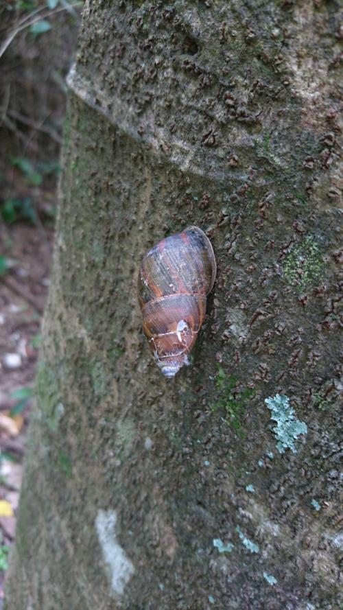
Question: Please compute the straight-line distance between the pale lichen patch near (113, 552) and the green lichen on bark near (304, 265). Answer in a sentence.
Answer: The straight-line distance between the pale lichen patch near (113, 552) and the green lichen on bark near (304, 265) is 0.186 m.

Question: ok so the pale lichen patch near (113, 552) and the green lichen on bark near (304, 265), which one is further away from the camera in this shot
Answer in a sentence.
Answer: Looking at the pale lichen patch near (113, 552) and the green lichen on bark near (304, 265), the one further back is the pale lichen patch.

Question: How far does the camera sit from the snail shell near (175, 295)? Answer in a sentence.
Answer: The z-distance from the camera to the snail shell near (175, 295) is 0.301 m.

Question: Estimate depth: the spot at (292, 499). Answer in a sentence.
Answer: The distance between the lens and the spot at (292, 499) is 0.280 m.

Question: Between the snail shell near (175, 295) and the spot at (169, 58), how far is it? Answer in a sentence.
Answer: The distance of the spot at (169, 58) from the snail shell near (175, 295) is about 0.097 m.

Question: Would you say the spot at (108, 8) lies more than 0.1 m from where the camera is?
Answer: Yep.

